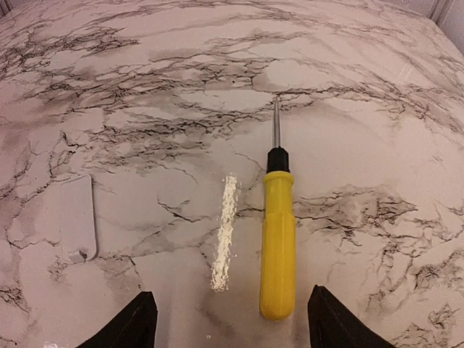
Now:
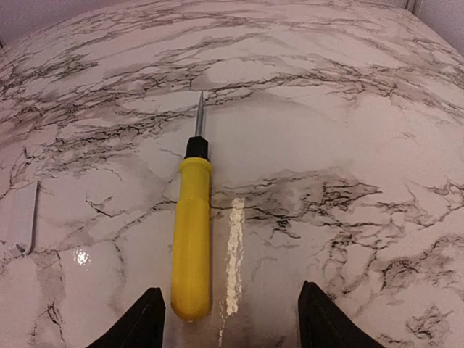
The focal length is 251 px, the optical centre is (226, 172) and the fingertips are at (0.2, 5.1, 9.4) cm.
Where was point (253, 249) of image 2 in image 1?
[327, 254]
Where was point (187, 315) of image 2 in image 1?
[278, 316]
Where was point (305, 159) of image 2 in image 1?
[363, 176]
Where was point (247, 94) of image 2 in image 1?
[309, 103]
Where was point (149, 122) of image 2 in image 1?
[217, 121]
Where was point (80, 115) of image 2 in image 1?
[130, 101]
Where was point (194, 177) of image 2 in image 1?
[282, 192]
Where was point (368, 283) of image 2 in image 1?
[406, 283]
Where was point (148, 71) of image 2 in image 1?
[203, 60]
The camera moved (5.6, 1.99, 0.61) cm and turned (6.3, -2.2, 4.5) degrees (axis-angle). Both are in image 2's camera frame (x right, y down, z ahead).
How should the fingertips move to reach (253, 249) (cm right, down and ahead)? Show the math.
Same point in image 1: (327, 254)
Lens distortion: too large to triangulate
Estimated depth ~ 12.0 cm
Right of the camera = (x - centre x) * depth / focal length = (253 - 226) * 12.0 / 251 = 1.3 cm
Down from the camera = (y - centre y) * depth / focal length = (249 - 172) * 12.0 / 251 = 3.7 cm
From the fingertips = (right, down, depth) - fingertips = (1.3, 3.7, 12.0) - (0.2, 5.1, 9.4) = (1.1, -1.4, 2.6) cm
Between the fingers? no
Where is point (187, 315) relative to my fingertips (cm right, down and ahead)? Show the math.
Same point in image 1: (278, 316)
Lens distortion: too large to triangulate
Estimated depth ~ 9.3 cm
Right of the camera ~ -1.7 cm
Down from the camera ~ 6.1 cm
From the fingertips = (right, down, depth) - fingertips = (-1.7, 6.1, 9.3) - (0.2, 5.1, 9.4) = (-1.9, 1.0, -0.1) cm
Between the fingers? yes
